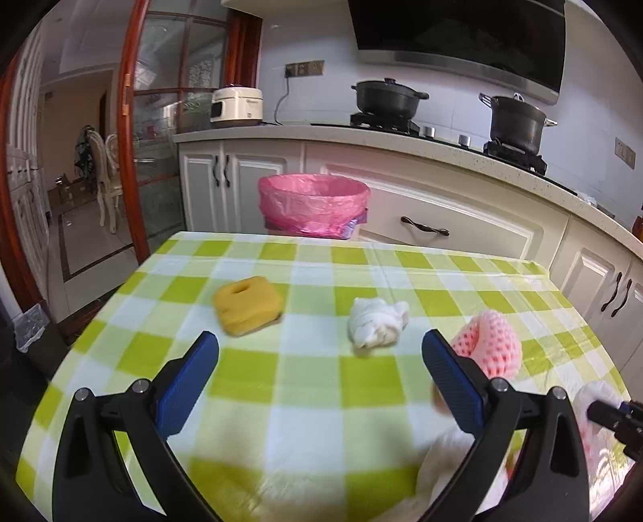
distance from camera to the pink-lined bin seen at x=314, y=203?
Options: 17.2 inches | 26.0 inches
17.2 inches
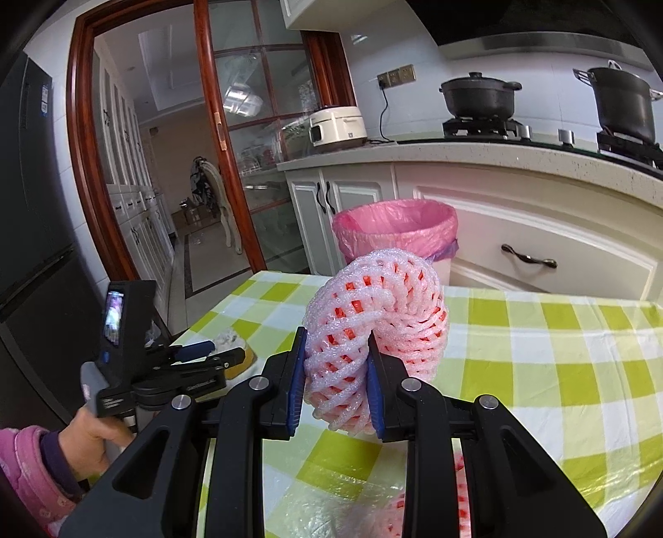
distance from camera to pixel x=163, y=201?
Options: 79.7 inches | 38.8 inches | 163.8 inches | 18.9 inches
163.8 inches
